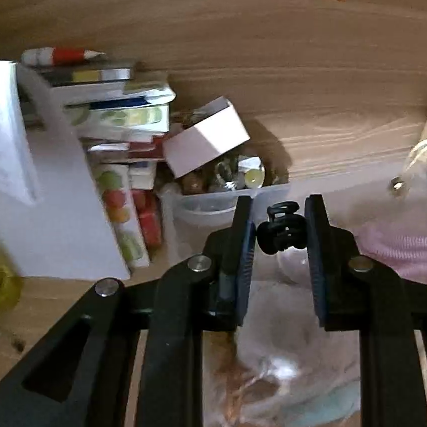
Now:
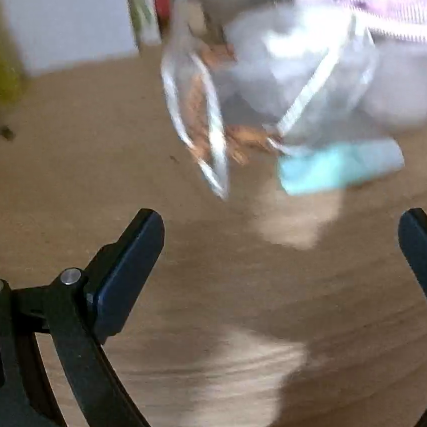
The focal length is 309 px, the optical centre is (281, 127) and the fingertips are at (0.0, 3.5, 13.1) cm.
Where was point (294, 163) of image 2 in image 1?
[295, 407]
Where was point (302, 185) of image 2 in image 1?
[303, 422]
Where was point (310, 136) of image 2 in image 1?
[308, 398]
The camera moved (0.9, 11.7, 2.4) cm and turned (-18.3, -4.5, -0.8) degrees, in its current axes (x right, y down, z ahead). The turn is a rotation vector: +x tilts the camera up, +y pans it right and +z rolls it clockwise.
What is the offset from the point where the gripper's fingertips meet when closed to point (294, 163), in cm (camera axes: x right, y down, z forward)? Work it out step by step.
Match in image 1: (295, 407)
Lens distortion: too large to triangulate
Depth by eye ~ 16.0 cm
Right of the camera = (x - centre x) * depth / focal length = (294 - 281) * 16.0 / 309 = 0.7 cm
Down from the camera = (y - centre y) * depth / focal length = (163 - 127) * 16.0 / 309 = 1.9 cm
Offset = (right, down, depth) - fingertips = (0.7, 1.9, 16.0) - (0.0, 3.5, 13.1) = (0.7, -1.6, 2.9) cm
Is that point where the fingertips would close? no
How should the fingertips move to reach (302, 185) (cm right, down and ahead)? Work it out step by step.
Match in image 1: (303, 422)
Lens distortion: too large to triangulate
Depth by eye ~ 15.6 cm
Right of the camera = (x - centre x) * depth / focal length = (302 - 281) * 15.6 / 309 = 1.1 cm
Down from the camera = (y - centre y) * depth / focal length = (185 - 127) * 15.6 / 309 = 2.9 cm
Offset = (right, down, depth) - fingertips = (1.1, 2.9, 15.6) - (0.0, 3.5, 13.1) = (1.1, -0.6, 2.5) cm
Is that point where the fingertips would close? no
